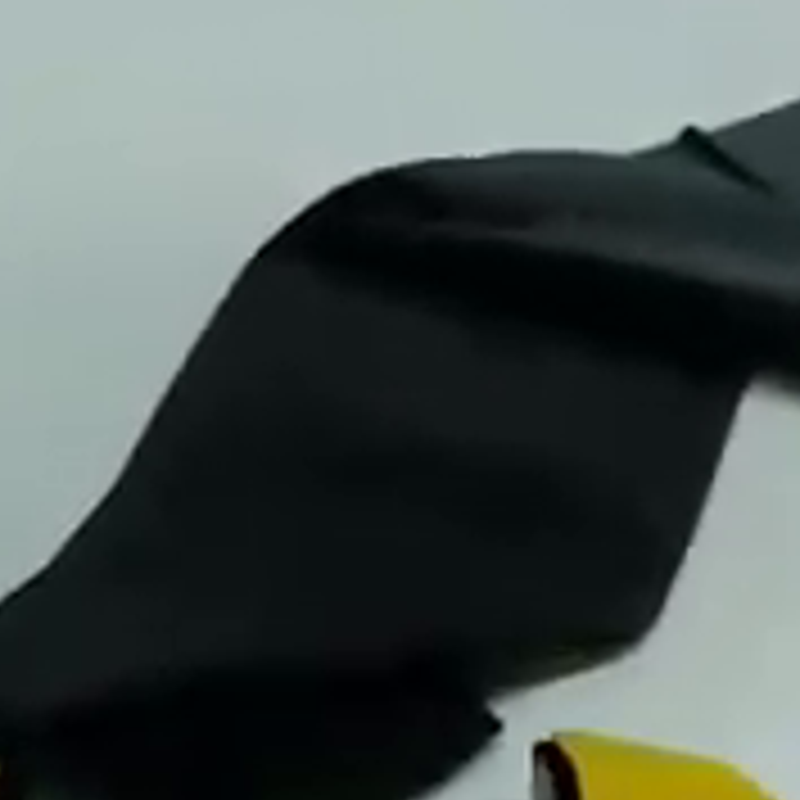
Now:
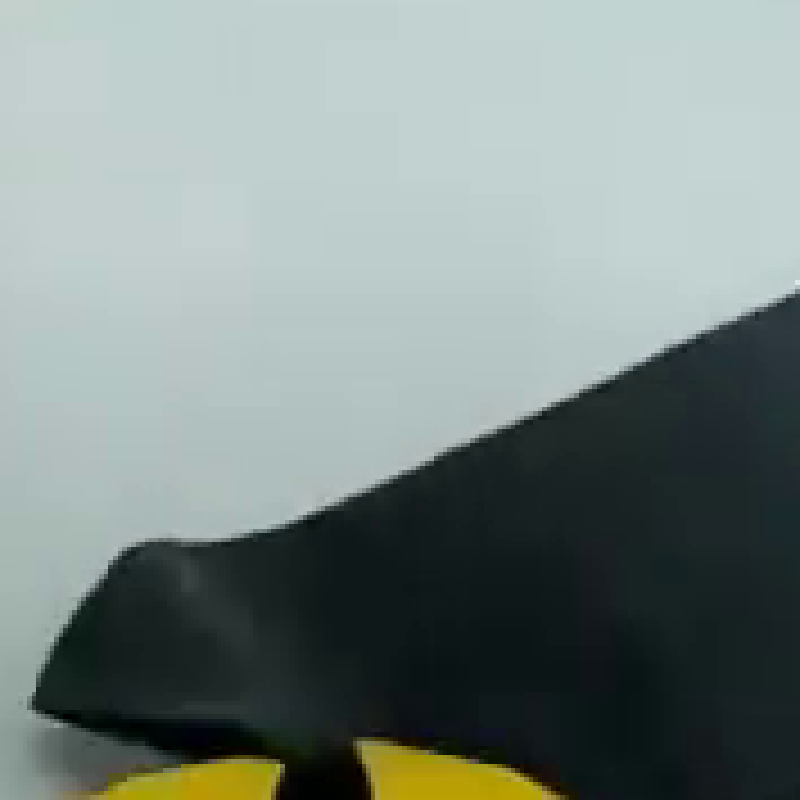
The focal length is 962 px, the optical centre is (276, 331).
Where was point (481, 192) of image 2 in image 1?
[136, 155]
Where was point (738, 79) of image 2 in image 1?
[447, 42]
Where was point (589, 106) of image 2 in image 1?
[274, 76]
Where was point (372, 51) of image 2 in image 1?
[66, 52]
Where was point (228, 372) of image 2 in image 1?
out of view
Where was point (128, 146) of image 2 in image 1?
out of view
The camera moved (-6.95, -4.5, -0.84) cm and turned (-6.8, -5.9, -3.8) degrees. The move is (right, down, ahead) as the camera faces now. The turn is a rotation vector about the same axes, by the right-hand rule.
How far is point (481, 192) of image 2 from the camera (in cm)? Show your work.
In image 1: (136, 155)
Lens distortion: small
With the camera's turn undone = (136, 155) rotated by (6.8, 5.9, 3.8) degrees = (249, 30)
Shift in x = 249 − 481 = -232 px
Pixels from centre = 249 − 276 = -27 px
Depth = (focal length × move right − pixels from centre × move ahead) / shift = (962 × (-6.95) − (-27) × (-0.84)) / (-232) = (-6685.9 − 22.68) / (-232) = -6708.58 / (-232) = 28.9 cm
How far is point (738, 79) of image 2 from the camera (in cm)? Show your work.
In image 1: (447, 42)
Lens distortion: too large to triangulate
Estimated depth ≈ 32.5 cm
